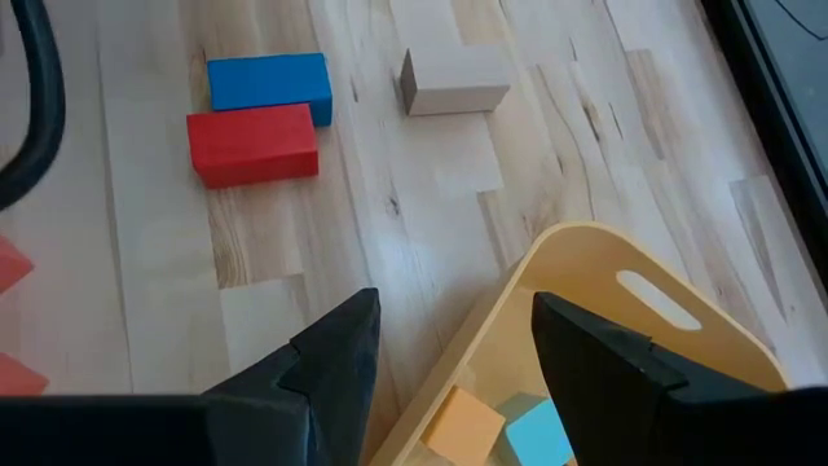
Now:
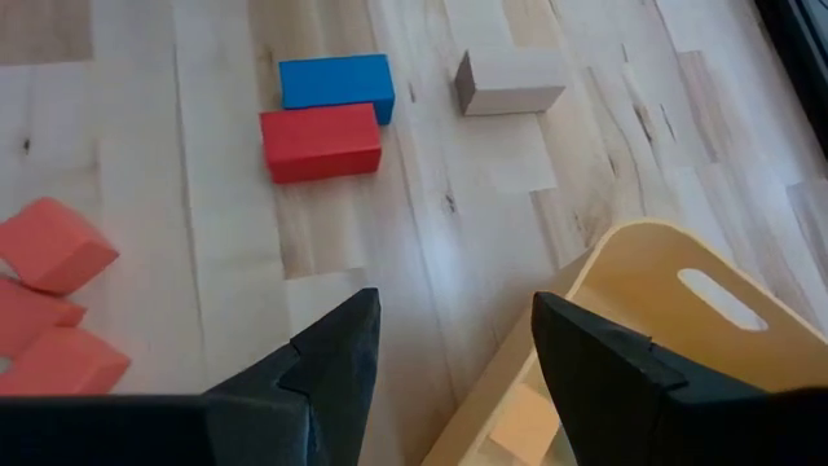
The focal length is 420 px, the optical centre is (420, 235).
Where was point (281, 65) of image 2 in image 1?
[209, 64]
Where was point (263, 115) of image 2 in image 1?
[190, 118]
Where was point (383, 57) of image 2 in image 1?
[320, 56]
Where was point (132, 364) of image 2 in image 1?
[49, 384]
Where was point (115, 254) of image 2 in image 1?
[29, 266]
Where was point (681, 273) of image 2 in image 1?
[618, 275]
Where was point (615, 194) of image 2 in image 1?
[562, 194]
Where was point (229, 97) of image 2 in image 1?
[159, 98]
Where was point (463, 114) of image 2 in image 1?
[408, 114]
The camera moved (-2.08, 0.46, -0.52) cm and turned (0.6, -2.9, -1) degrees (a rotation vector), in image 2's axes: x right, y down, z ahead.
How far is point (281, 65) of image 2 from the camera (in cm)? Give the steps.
In image 1: (209, 64)
Lens distortion: small
Corrected for the turn = (209, 64) rotated by (-0.6, 2.9, 1) degrees = (239, 70)
Disparity in x = 239 − 281 = -42 px
Pixels from centre = 239 − 420 = -181 px
Depth = (focal length × move right − pixels from centre × move ahead) ÷ disparity = (420 × (-2.08) − (-181) × (-0.52)) ÷ (-42) = (-873.6 − 94.12) ÷ (-42) = -967.72 ÷ (-42) = 23.0 cm
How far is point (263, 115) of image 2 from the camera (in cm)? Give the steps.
In image 1: (190, 118)
Lens distortion: small
Corrected for the turn = (190, 118) rotated by (-0.6, 2.9, 1) degrees = (219, 122)
Disparity in x = 219 − 263 = -44 px
Pixels from centre = 219 − 420 = -201 px
Depth = (focal length × move right − pixels from centre × move ahead) ÷ disparity = (420 × (-2.08) − (-201) × (-0.52)) ÷ (-44) = (-873.6 − 104.52) ÷ (-44) = -978.12 ÷ (-44) = 22.2 cm
